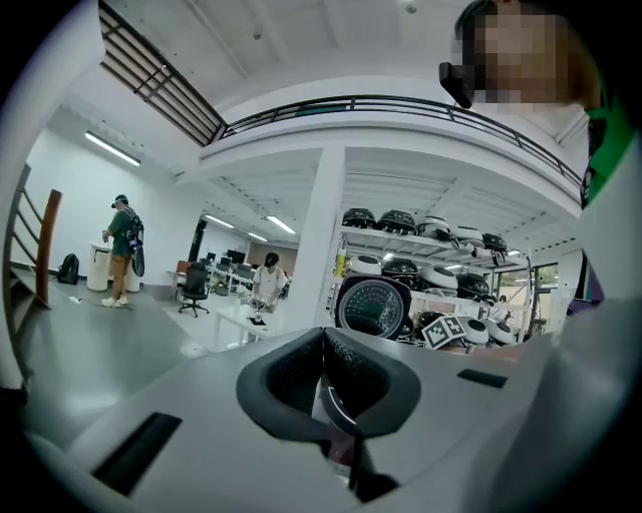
Query: Find the depth of the lid at (373, 308). [m]
Result: 0.51
Query: The point at (343, 237) and the point at (237, 127): which of them is farther from the lens?
Result: point at (237, 127)
Query: Under 2 m from the camera, the point at (196, 317)? Yes or no?
Result: no
